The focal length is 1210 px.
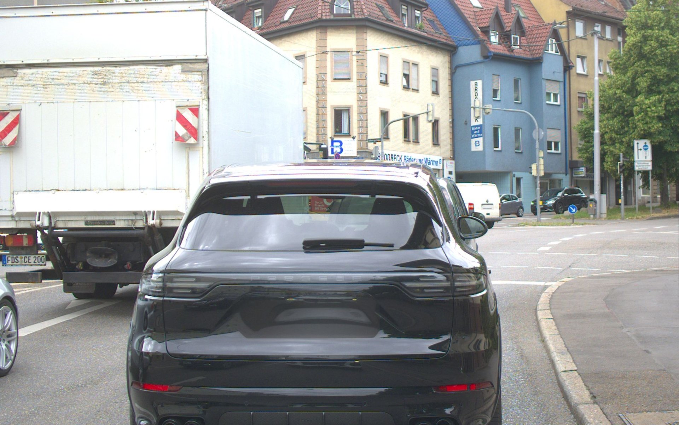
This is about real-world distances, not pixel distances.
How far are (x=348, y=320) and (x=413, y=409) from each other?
21.4 inches

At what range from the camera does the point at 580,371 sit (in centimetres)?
928

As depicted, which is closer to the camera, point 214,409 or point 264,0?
point 214,409

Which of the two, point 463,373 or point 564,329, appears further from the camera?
point 564,329

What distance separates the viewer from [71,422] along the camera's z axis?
7.82 m

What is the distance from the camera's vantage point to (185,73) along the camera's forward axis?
13.4 metres

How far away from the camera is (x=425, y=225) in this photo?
239 inches

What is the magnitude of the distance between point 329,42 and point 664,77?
18640 millimetres

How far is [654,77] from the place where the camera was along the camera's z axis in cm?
6418

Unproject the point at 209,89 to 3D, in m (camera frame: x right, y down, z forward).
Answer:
(-1.41, -1.30, 13.36)

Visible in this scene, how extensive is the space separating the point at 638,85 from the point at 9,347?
58769 mm

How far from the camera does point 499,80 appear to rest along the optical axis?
78174 millimetres

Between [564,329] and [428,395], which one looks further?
[564,329]

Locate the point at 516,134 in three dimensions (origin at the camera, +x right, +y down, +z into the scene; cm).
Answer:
(1170, -482, 7933)

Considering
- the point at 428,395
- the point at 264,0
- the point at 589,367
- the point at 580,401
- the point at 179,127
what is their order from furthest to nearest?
1. the point at 264,0
2. the point at 179,127
3. the point at 589,367
4. the point at 580,401
5. the point at 428,395

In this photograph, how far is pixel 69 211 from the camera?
13.5 meters

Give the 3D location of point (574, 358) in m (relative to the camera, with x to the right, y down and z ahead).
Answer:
(1.94, 1.22, 9.91)

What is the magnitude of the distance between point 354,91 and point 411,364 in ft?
209

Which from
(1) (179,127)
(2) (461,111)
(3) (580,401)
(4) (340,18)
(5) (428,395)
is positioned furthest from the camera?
(2) (461,111)

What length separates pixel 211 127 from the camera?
43.6 feet

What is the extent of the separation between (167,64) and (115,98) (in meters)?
0.69

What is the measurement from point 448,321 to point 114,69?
8562 mm

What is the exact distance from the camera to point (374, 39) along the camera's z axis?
69151 millimetres
